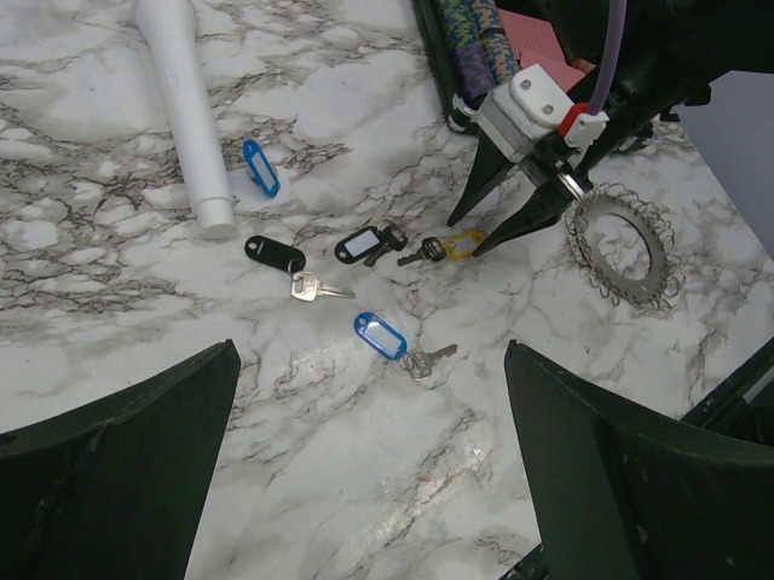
Which way should the gripper drift, right or left, to bump into the black tag at [264, 250]? Format: JSON

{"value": "left"}

Are both of these false from the camera's view: 'the blue tag at [261, 172] is right of the gripper' and 'the gripper is left of the blue tag at [261, 172]'? Format: JSON

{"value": "yes"}

From the wrist camera's view, on which side of the gripper, left or right, could another object sit while sharing the white cylinder at [167, 21]'s side? Format: JSON

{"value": "left"}

Rotating the picture 90 degrees counterclockwise, which would sit farther left, the blue tag at [261, 172] or the white cylinder at [167, 21]? Format: JSON

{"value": "the white cylinder"}

